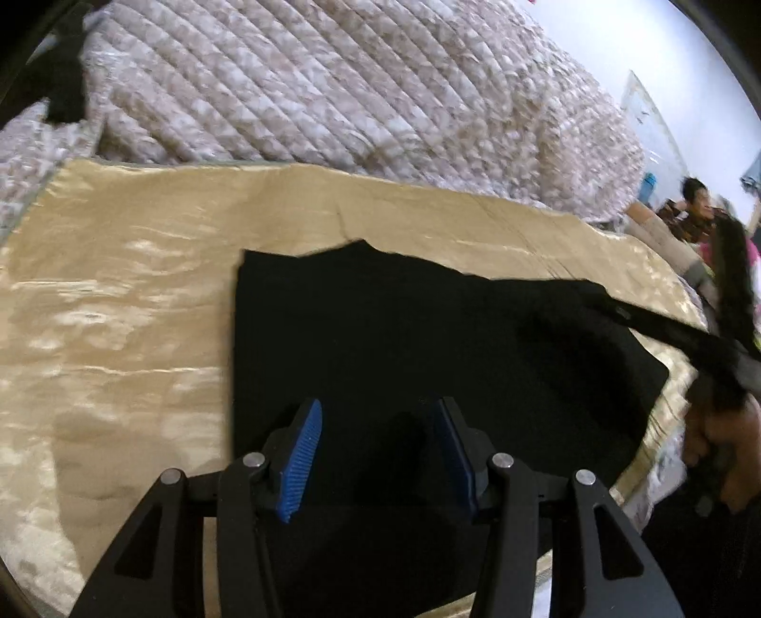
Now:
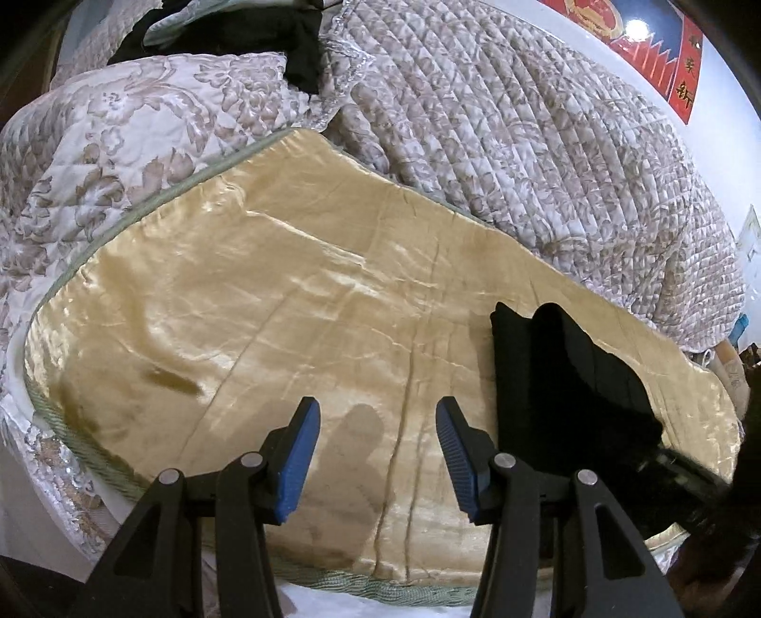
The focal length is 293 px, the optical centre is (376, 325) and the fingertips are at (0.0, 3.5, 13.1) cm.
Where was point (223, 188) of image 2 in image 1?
out of view
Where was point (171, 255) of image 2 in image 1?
out of view
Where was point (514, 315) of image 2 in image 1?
[273, 259]
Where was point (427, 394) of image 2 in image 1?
[133, 427]
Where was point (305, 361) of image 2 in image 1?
[32, 433]
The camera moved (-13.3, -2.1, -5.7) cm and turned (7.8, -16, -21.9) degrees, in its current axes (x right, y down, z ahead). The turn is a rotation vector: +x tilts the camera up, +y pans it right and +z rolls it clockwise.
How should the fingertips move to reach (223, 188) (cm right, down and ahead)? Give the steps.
In image 1: out of view, so can't triangulate
Depth ≈ 22.8 cm
Right of the camera ≈ -14.5 cm
Down from the camera ≈ -13.1 cm
Offset = (right, down, depth) - fingertips = (-14.5, -13.1, 22.8) - (0.0, 3.5, 13.1) = (-14.5, -16.6, 9.7) cm
Between the fingers? no
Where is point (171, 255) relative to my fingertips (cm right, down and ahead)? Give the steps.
In image 1: out of view, so can't triangulate
Depth ≈ 17.3 cm
Right of the camera ≈ -15.1 cm
Down from the camera ≈ -5.2 cm
Offset = (right, down, depth) - fingertips = (-15.1, -5.2, 17.3) - (0.0, 3.5, 13.1) = (-15.1, -8.7, 4.2) cm
Between the fingers? no
